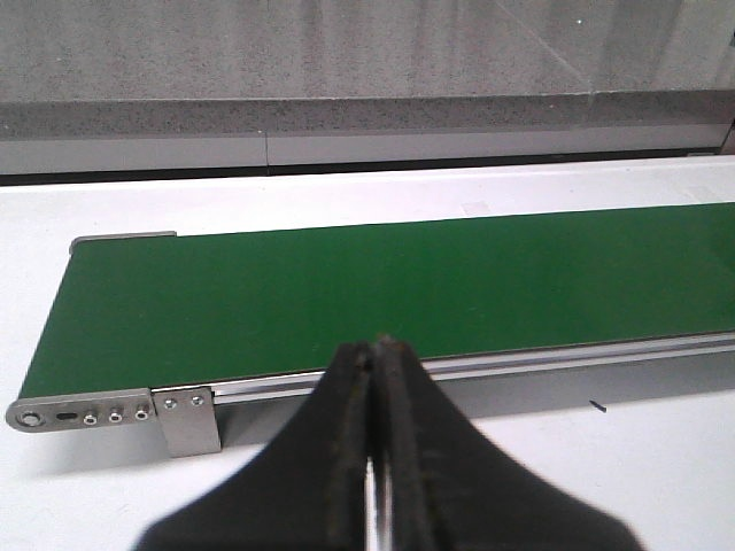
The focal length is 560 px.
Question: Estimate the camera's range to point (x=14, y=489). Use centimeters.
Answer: About 35.8 cm.

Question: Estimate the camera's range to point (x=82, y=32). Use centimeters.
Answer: About 71.6 cm.

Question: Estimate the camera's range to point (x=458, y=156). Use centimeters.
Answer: About 68.9 cm.

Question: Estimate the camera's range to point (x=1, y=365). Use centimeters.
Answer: About 43.3 cm.

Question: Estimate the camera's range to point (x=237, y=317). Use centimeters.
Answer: About 39.0 cm.

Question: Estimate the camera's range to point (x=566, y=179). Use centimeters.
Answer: About 68.3 cm.

